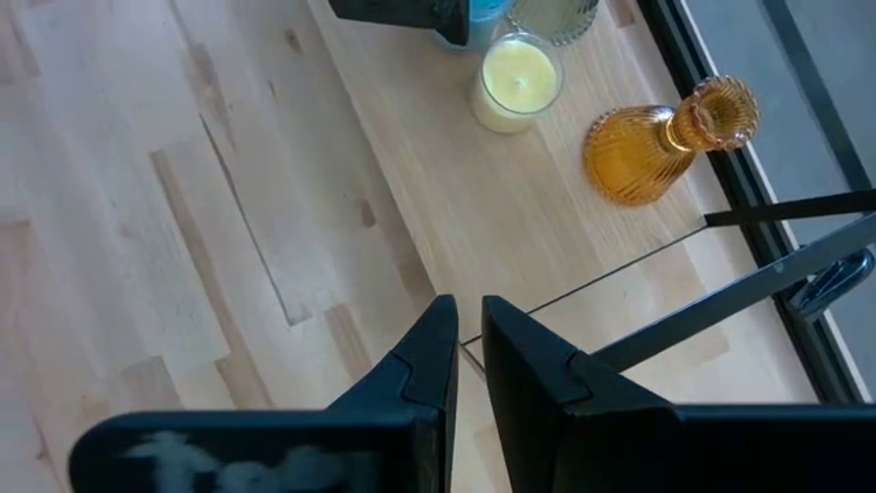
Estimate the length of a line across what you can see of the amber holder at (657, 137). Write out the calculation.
Physical span ≈ 10.4 cm
Edges: (583, 172), (757, 114)
Span in pixels = √((757 − 583)² + (172 − 114)²) = 183 px
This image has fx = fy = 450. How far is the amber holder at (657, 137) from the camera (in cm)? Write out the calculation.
Depth = focal length × physical span ÷ span in pixels = 450 × 10.4 ÷ 183 = 25.6 cm
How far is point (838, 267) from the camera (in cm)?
33.6
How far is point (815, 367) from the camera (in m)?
0.355
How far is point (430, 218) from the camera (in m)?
0.291
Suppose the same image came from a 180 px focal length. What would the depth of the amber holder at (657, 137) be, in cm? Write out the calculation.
Depth = focal length × physical span ÷ span in pixels = 180 × 10.4 ÷ 183 = 10.2 cm
